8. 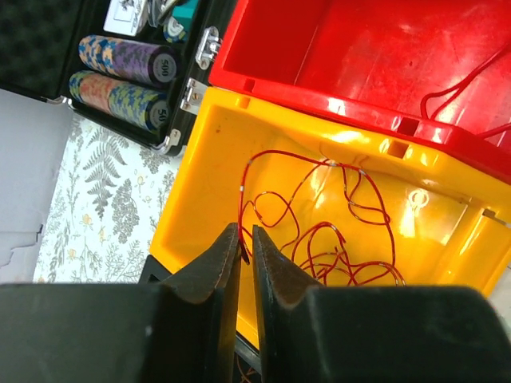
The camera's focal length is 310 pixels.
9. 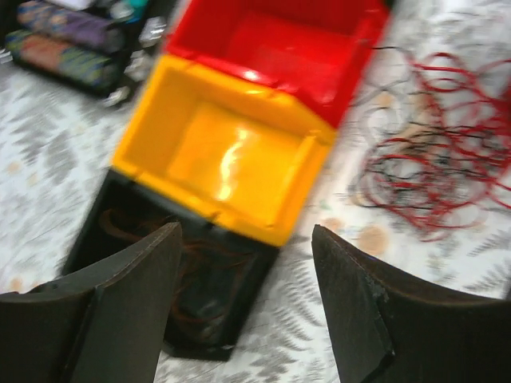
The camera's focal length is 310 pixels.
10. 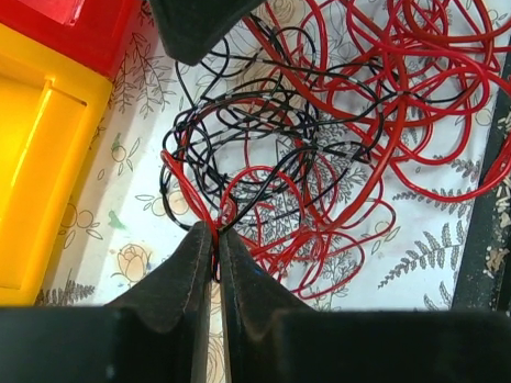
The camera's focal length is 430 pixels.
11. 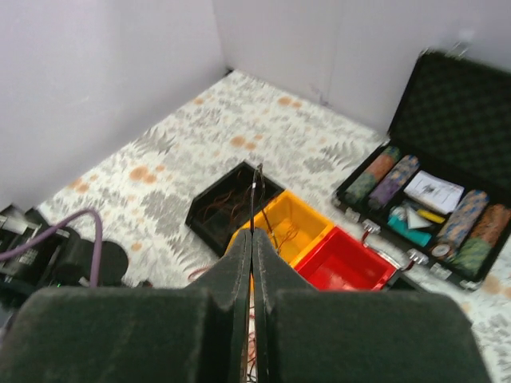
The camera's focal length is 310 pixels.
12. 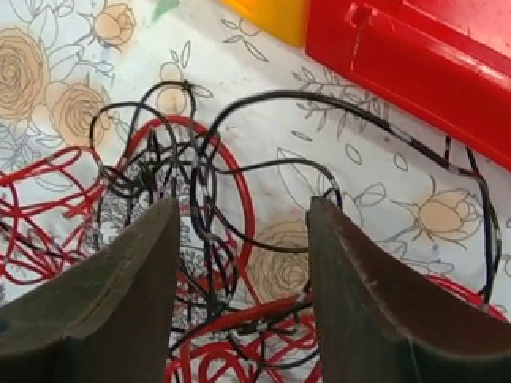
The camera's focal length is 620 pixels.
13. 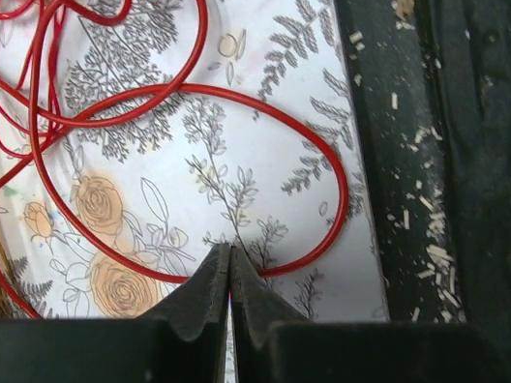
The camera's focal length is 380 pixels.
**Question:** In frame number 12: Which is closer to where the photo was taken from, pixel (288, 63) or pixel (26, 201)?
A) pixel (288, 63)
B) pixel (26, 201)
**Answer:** A

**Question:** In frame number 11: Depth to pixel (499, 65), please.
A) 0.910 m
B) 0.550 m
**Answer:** B

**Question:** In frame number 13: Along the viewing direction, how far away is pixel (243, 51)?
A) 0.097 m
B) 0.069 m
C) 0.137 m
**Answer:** C

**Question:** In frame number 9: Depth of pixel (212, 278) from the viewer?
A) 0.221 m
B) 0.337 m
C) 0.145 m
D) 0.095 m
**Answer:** B

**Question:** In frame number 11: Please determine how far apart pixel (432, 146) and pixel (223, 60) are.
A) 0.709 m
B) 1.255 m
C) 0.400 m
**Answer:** A

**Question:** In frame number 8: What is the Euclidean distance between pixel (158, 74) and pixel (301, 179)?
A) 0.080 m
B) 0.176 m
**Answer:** B

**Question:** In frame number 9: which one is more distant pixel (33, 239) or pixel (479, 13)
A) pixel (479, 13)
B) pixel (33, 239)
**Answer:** B

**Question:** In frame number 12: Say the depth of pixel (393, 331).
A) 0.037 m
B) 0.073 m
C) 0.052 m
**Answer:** B

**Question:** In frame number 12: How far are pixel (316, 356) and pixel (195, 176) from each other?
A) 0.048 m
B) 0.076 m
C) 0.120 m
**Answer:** B

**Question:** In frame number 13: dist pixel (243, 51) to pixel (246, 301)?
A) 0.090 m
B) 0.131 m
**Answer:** A

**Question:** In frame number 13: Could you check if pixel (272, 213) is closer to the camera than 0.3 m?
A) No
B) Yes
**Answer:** B

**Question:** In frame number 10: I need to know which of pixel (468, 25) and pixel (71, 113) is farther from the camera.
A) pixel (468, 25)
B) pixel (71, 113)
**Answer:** A

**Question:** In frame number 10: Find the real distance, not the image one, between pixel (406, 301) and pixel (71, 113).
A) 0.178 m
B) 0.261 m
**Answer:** A

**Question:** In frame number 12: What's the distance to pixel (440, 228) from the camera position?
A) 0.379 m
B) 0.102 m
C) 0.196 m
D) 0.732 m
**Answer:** C

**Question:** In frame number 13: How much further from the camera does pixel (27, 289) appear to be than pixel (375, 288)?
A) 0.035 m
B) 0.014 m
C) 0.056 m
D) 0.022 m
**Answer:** C

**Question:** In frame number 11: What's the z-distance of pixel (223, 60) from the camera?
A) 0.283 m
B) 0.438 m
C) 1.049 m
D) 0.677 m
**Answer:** C

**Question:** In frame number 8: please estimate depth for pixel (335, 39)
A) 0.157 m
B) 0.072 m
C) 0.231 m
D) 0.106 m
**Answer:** C

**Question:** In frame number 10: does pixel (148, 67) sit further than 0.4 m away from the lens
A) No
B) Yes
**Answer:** A

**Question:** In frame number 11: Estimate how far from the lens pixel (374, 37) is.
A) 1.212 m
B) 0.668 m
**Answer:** B

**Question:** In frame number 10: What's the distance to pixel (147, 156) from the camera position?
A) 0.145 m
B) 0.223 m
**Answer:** B

